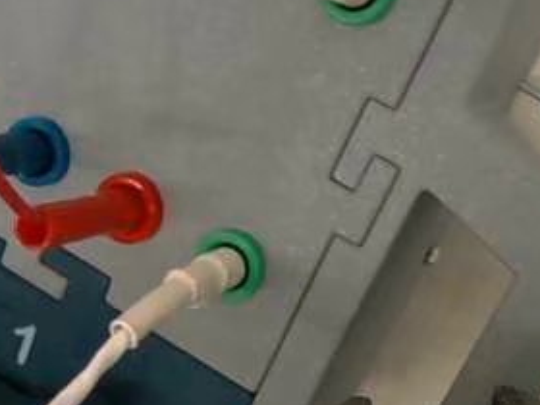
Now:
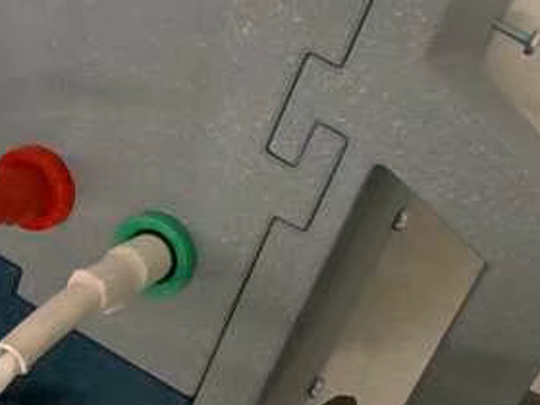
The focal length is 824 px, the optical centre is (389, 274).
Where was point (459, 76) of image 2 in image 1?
[491, 118]
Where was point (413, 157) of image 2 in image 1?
[454, 183]
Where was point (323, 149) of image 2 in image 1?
[378, 177]
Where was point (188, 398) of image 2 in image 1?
[250, 394]
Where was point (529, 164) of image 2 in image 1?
out of view
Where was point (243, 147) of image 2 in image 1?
[311, 175]
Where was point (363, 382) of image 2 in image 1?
out of view
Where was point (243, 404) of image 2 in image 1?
[298, 397]
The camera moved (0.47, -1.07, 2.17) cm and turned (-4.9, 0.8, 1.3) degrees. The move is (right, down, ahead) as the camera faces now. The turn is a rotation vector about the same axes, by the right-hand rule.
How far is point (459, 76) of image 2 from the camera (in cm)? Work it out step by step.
Same point in image 1: (491, 118)
Lens distortion: small
Without the rotation = (491, 118) rotated by (4.9, -0.8, -1.3) degrees = (477, 42)
Disparity in y = 42 - 76 = -34 px
Pixels from centre = 42 - 274 = -232 px
Depth = (focal length · move down - pixels from centre · move ahead) / disparity = (824 · (-1.07) - (-232) · 2.17) / (-34) = (-881.68 - (-503.44)) / (-34) = -378.24 / (-34) = 11.1 cm
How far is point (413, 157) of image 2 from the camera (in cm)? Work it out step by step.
Same point in image 1: (454, 183)
Lens distortion: small
Without the rotation = (454, 183) rotated by (4.9, -0.8, -1.3) degrees = (440, 110)
Disparity in y = 110 - 157 = -47 px
Pixels from centre = 110 - 274 = -164 px
Depth = (focal length · move down - pixels from centre · move ahead) / disparity = (824 · (-1.07) - (-164) · 2.17) / (-47) = (-881.68 - (-355.88)) / (-47) = -525.8 / (-47) = 11.2 cm
